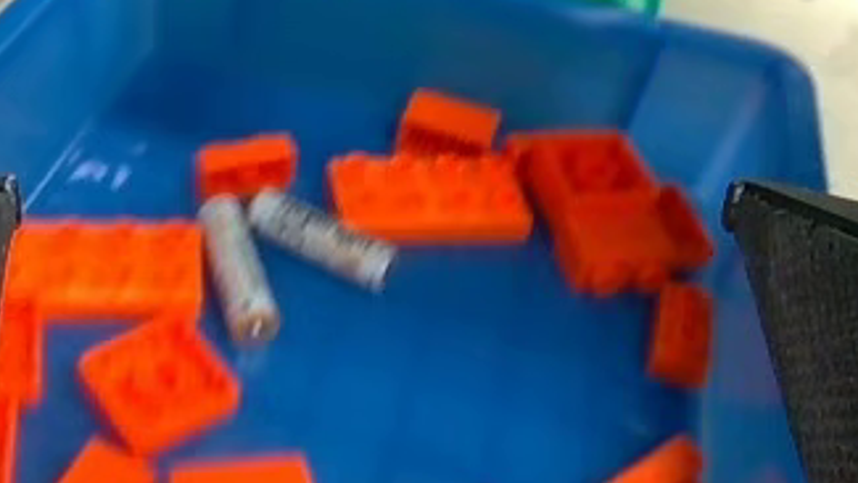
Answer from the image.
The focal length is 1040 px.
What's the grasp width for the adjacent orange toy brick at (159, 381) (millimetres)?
Around 32 mm, I'd say.

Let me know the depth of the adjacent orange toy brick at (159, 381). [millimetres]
The camera is 259 mm from the adjacent orange toy brick at (159, 381).

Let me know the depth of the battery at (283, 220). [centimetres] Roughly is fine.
That's 31 cm.

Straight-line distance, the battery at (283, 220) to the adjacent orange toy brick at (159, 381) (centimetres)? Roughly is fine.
About 7 cm, straight-line.

